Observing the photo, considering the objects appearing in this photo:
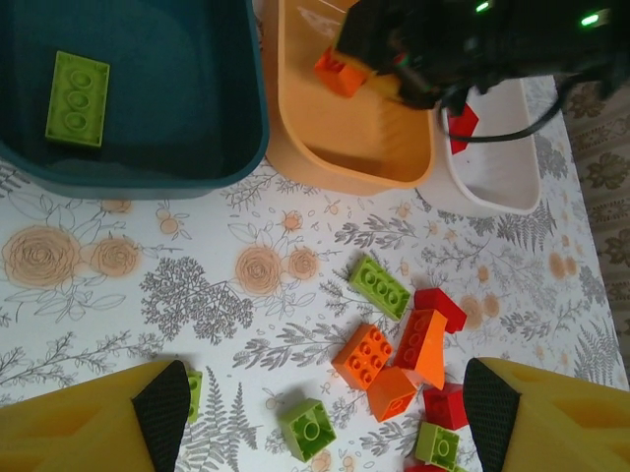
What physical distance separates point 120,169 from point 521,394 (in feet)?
0.92

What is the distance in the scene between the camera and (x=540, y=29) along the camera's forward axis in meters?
0.21

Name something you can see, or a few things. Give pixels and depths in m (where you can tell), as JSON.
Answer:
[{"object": "teal tub", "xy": [197, 167], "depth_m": 0.302}, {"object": "red lego", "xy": [463, 124]}, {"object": "white tub", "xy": [492, 191], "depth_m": 0.489}]

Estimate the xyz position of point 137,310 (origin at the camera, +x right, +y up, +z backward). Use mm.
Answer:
(-124, -51, -262)

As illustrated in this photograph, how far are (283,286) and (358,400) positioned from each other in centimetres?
12.2

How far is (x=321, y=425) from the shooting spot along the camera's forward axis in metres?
0.29

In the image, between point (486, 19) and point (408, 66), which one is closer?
point (486, 19)

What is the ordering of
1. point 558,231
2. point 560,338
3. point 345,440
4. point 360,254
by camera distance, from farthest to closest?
point 558,231, point 560,338, point 360,254, point 345,440

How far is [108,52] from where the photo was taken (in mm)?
287

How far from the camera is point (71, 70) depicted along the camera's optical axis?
0.26 meters

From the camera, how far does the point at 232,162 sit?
29.9 centimetres

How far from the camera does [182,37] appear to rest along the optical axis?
0.32 metres

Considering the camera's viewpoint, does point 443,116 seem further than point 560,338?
No

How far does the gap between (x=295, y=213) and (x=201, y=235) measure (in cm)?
8.8

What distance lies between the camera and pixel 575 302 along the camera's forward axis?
1.845 ft

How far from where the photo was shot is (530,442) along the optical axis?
0.215ft

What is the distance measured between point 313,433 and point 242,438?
0.05 meters

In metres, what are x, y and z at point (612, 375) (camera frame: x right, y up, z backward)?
(0.443, -0.209, -0.571)
